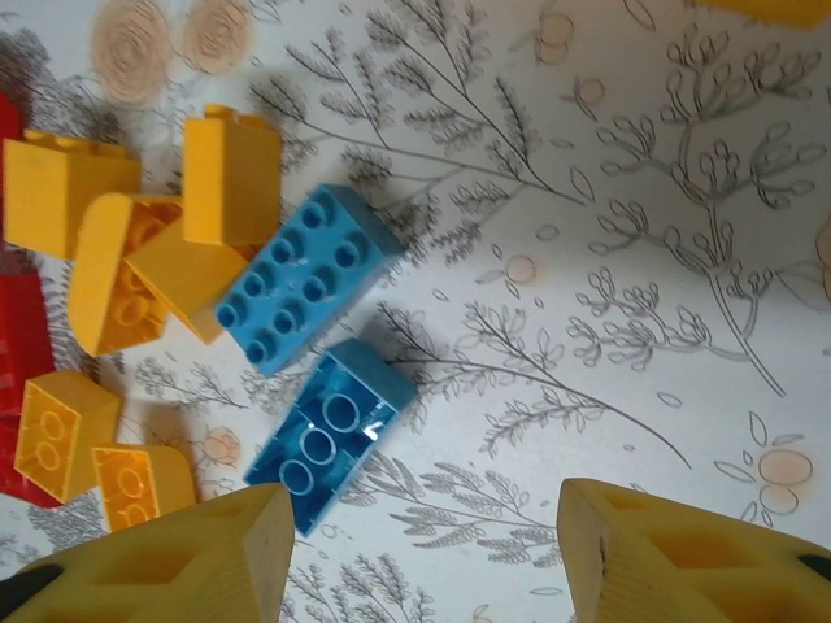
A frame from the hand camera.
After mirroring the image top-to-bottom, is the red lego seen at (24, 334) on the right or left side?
left
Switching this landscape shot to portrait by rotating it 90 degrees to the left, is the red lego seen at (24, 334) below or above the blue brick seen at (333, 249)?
below
